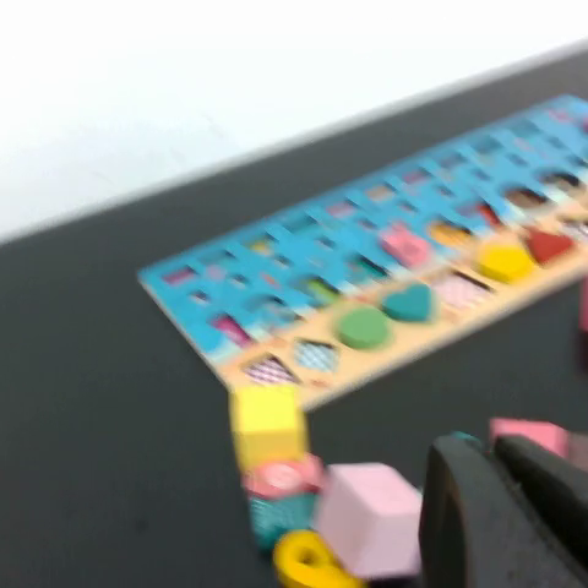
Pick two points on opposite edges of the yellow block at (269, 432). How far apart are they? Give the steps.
Actual size ≈ 4.3 cm
Edge pixels: (262, 386), (274, 460)
Apparent size = √((274 - 262)² + (460 - 386)²) = 75 px
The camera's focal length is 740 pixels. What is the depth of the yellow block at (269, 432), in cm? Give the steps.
Distance from the camera = focal length × actual size / apparent size = 740 × 4.3 / 75 = 42.4 cm
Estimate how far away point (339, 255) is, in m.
0.58
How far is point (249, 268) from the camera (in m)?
0.58
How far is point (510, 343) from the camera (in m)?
0.48
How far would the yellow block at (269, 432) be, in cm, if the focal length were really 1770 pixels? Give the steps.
Distance from the camera = focal length × actual size / apparent size = 1770 × 4.3 / 75 = 101.5 cm
